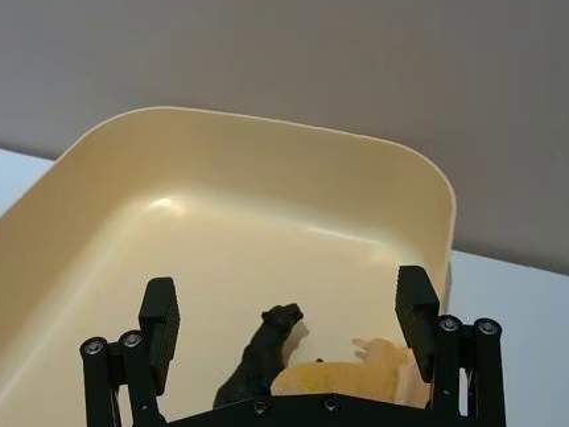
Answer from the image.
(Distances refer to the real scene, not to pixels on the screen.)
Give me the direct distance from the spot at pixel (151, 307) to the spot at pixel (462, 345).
They're about 3.7 inches apart.
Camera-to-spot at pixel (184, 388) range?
12.2 inches from the camera.
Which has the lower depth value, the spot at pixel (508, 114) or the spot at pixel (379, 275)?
It looks like the spot at pixel (508, 114) is nearer.
